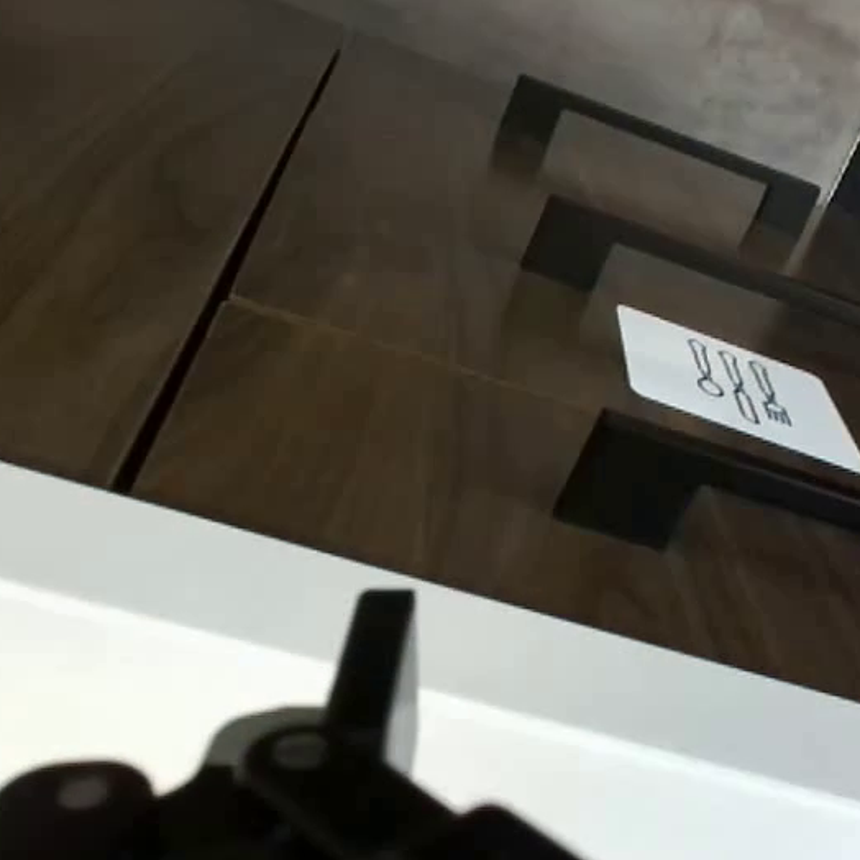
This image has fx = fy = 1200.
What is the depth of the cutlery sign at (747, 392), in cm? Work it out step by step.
Physical size: about 10.2 cm
Edge pixels: (622, 347), (848, 429)
Apparent size = sqrt((848 - 622)^2 + (429 - 347)^2) = 240 px
Depth = focal length * physical size / apparent size = 1200 * 10.2 / 240 = 51.0 cm
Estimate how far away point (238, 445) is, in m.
0.33
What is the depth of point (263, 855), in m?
0.11
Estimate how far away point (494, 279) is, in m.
0.52
